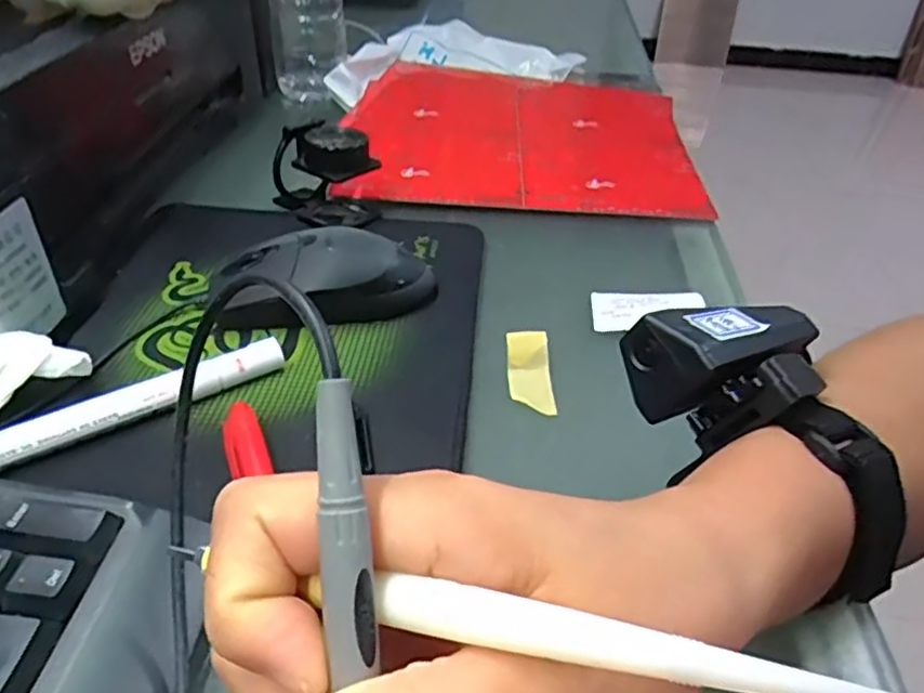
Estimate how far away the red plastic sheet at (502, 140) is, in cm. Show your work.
Edge pixels: (340, 124), (688, 155)
Physical size ≈ 29.1 cm
Size in pixels = √((688 - 340)² + (155 - 124)²) = 349 px
Focal length ≈ 690 px
Distance = focal length × physical size / size in pixels = 690 × 29.1 / 349 = 57.5 cm
